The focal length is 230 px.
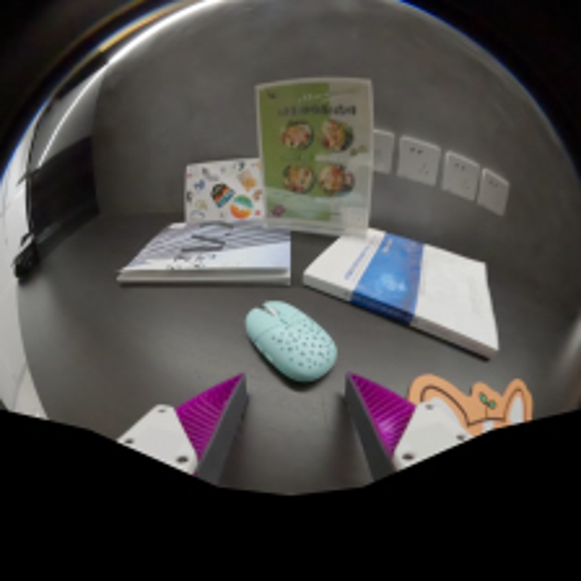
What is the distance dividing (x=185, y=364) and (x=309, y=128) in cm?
39.8

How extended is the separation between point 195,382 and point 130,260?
0.366 meters

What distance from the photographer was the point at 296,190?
0.398 m

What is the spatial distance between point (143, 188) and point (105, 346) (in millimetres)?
682

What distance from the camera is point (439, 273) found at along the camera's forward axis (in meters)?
0.296

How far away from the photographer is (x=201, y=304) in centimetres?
28.5

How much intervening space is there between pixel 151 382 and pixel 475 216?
1.961 ft

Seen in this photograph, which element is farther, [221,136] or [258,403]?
[221,136]

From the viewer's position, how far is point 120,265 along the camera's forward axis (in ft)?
1.265

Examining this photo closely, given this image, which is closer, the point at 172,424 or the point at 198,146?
the point at 172,424

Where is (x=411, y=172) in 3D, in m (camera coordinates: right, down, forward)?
(0.233, -0.228, 0.351)

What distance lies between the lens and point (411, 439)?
6.6cm

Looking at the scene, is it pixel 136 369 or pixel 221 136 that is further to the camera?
pixel 221 136

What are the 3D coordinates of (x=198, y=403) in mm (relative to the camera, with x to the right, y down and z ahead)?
(-53, 65, 110)

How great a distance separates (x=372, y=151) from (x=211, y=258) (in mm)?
323

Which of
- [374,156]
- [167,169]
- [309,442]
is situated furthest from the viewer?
[167,169]

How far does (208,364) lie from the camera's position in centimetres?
21.0

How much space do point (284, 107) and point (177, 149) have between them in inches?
15.20

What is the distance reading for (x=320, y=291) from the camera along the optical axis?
0.303 m

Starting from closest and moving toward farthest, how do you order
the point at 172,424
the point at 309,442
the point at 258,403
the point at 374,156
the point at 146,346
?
the point at 172,424 → the point at 309,442 → the point at 258,403 → the point at 146,346 → the point at 374,156

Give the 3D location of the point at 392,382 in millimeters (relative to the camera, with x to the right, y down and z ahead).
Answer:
(98, 89, 189)

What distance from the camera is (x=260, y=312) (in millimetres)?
229

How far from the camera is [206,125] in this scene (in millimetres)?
439
